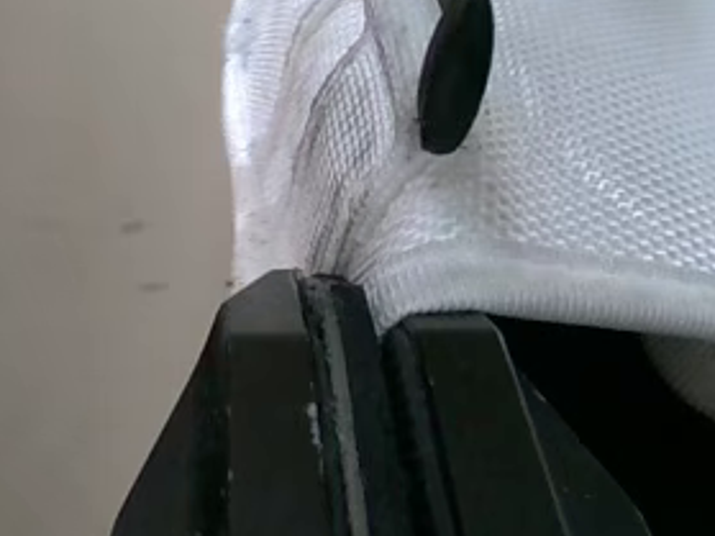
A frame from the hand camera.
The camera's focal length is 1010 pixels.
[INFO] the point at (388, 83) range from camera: 9.4 cm.
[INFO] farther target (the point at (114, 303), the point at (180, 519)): The point at (114, 303).
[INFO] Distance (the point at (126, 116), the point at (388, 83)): 6.6 cm.
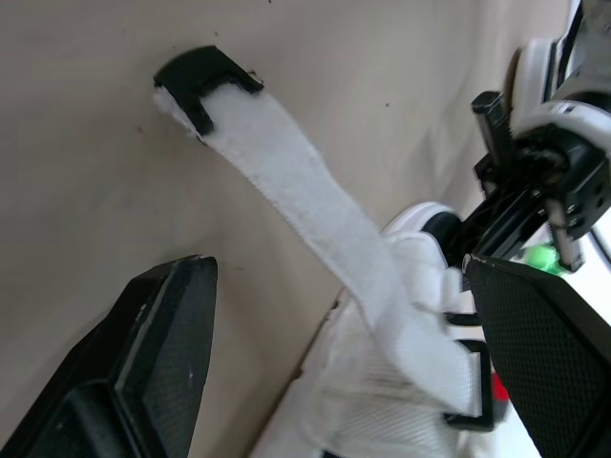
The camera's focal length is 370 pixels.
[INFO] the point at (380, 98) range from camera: 16.6 cm.
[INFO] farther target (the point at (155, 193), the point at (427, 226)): The point at (427, 226).
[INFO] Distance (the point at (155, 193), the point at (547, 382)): 9.4 cm.
